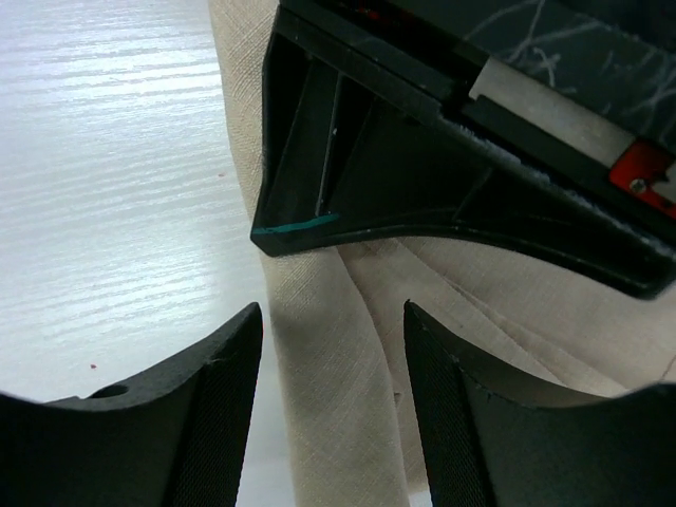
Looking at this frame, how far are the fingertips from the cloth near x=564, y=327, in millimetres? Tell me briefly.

Approximately 127 mm.

